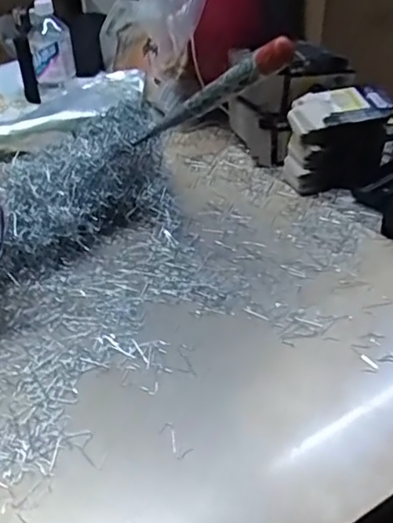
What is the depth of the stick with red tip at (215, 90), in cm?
61.8
